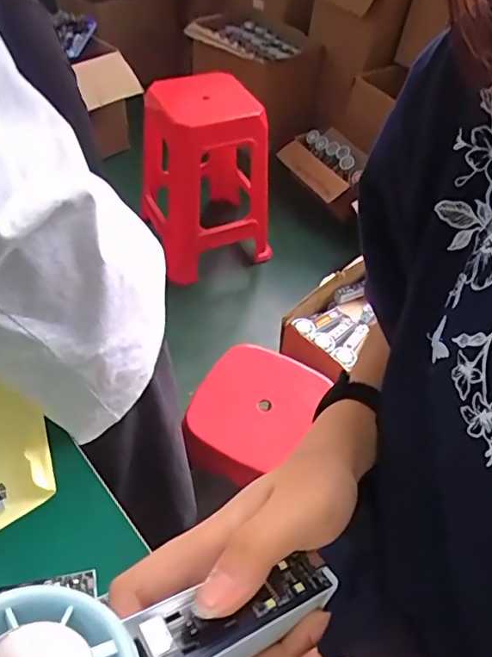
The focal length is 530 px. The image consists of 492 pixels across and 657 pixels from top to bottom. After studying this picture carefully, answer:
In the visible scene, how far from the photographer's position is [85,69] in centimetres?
210.9

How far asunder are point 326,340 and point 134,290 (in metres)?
0.684

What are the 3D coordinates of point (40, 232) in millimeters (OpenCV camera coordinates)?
(-183, -86, 471)

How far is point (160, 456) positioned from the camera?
0.809 m

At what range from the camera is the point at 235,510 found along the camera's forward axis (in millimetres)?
222

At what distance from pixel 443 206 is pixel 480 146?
3.1cm

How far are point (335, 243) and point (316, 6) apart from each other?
101.3 cm

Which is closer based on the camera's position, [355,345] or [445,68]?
[445,68]

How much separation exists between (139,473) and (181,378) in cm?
78.9

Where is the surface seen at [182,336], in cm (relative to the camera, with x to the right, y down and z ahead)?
(-20.2, 2.5, 168.3)

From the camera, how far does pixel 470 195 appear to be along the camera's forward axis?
10.15 inches

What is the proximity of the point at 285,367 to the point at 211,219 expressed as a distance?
118.9cm

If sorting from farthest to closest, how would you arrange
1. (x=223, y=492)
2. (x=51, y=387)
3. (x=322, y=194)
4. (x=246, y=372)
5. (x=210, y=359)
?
(x=322, y=194) > (x=210, y=359) > (x=223, y=492) > (x=246, y=372) > (x=51, y=387)

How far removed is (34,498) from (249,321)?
1378mm

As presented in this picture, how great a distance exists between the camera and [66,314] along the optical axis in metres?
0.520

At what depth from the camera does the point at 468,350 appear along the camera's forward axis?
0.238 meters

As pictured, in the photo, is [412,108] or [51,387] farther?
[51,387]

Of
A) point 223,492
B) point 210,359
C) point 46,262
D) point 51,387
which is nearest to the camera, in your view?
point 46,262

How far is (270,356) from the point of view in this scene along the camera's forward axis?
1.090 meters

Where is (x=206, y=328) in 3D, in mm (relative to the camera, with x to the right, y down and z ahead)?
(-133, 0, 1755)

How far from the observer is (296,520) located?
20.5 cm

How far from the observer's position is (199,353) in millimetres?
1699

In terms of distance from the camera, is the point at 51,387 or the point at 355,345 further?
the point at 355,345
